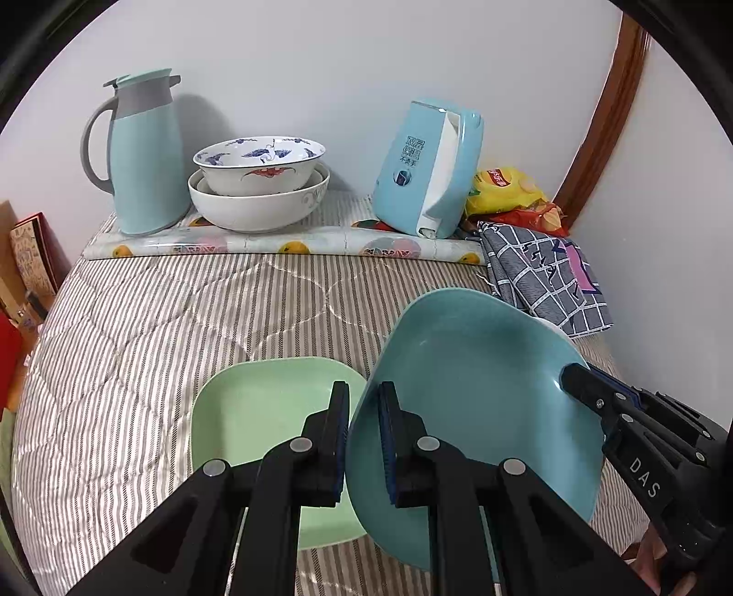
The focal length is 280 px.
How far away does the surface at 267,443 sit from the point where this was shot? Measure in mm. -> ~194 mm.
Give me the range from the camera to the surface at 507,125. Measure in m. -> ~0.403 m.
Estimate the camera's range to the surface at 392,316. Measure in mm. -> ~308 mm.
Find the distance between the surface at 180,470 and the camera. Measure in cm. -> ~16.5 cm.
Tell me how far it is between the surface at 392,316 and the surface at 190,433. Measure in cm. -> ~22.9 cm.
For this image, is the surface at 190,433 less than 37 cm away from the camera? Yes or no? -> Yes.
